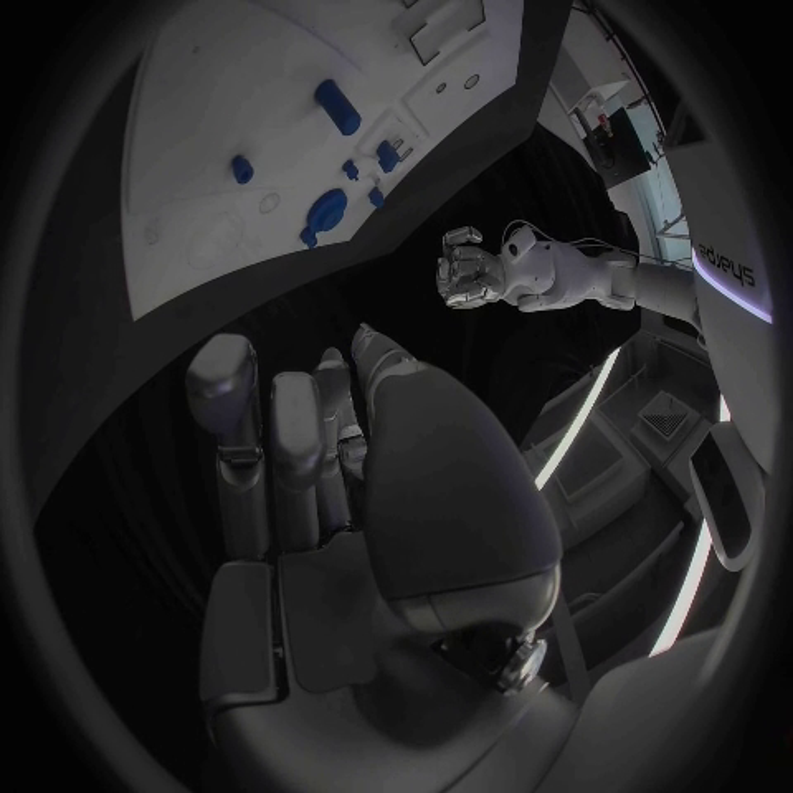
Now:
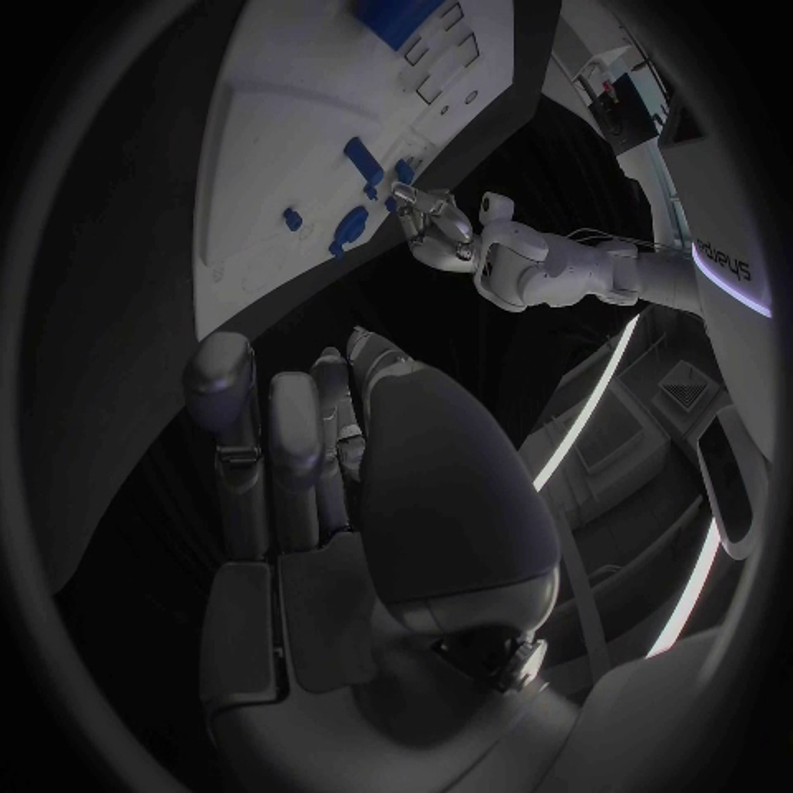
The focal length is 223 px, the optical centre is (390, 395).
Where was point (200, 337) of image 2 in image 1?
[136, 315]
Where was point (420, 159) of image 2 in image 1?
[410, 147]
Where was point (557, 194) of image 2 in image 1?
[548, 220]
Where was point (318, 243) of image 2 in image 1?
[285, 224]
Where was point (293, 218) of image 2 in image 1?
[242, 168]
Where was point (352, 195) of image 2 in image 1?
[328, 168]
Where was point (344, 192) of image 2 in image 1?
[316, 158]
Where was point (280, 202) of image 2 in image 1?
[228, 145]
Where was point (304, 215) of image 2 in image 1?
[259, 169]
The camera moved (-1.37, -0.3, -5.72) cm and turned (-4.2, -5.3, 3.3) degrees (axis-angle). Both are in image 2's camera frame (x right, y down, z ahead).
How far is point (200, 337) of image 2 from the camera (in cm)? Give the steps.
In image 1: (136, 315)
Lens distortion: too large to triangulate
Depth by eye ~ 20.2 cm
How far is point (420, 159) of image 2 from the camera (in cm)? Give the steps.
In image 1: (410, 147)
Lens distortion: too large to triangulate
Depth by eye ~ 25.8 cm
